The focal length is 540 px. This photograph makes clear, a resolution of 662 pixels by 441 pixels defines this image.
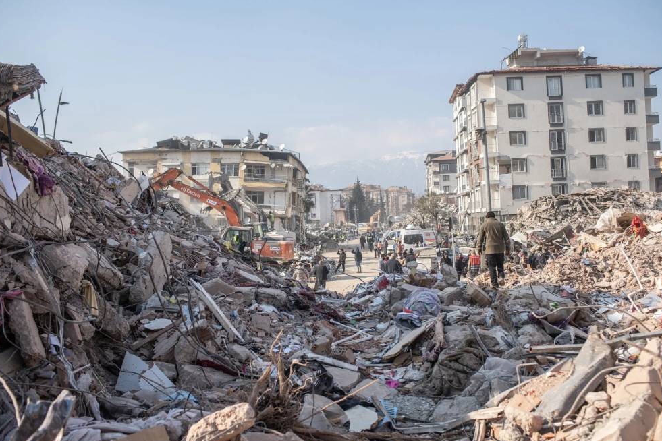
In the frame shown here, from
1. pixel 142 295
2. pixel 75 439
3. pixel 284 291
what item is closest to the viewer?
pixel 75 439

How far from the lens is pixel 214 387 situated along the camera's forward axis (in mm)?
5724

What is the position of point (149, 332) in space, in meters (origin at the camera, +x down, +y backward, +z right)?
(1.40, -6.77, -2.27)

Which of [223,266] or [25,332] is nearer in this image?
[25,332]

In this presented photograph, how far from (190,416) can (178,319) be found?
10.1 feet

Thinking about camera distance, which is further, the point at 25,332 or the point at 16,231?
the point at 16,231

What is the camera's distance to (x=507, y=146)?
4274cm

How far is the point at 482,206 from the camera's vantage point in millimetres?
44996

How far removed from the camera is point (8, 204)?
585cm

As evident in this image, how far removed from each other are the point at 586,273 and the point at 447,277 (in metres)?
3.50

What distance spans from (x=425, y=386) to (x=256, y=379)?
1.92m

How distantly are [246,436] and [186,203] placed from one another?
1143 inches

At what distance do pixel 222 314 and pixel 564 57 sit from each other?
46096 millimetres

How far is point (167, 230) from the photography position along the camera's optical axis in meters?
11.9

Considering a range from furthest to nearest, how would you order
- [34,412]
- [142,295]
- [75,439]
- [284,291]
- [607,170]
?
[607,170] → [284,291] → [142,295] → [75,439] → [34,412]

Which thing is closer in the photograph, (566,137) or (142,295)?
(142,295)

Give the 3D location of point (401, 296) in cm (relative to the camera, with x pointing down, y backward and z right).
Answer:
(157, -1111, 147)

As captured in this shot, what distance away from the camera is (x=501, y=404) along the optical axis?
175 inches

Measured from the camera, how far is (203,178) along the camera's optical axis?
46.8 metres

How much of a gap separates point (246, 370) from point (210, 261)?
19.2 ft

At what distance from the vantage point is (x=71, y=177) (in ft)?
32.4

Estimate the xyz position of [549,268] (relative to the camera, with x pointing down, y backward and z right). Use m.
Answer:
(1.21, -13.40, 5.48)

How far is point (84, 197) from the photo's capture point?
9.28 m
